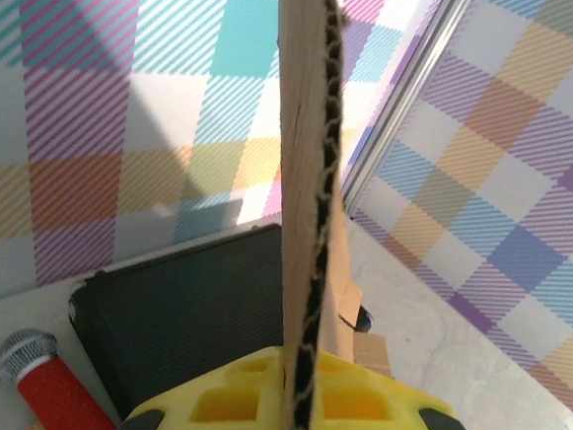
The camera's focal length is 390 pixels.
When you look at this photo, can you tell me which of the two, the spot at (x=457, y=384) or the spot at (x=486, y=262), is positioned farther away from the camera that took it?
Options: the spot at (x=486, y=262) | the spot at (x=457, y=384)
the spot at (x=486, y=262)
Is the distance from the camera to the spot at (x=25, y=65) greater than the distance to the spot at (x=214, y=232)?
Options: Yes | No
No
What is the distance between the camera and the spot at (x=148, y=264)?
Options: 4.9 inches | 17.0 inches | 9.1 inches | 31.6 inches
17.0 inches
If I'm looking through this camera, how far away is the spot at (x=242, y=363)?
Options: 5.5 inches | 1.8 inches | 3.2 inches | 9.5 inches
3.2 inches
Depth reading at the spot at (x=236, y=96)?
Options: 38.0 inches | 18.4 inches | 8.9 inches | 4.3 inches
18.4 inches
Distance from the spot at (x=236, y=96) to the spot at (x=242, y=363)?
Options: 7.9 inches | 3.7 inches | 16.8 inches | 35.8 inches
16.8 inches
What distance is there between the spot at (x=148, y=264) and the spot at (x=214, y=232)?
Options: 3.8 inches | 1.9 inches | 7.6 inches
7.6 inches
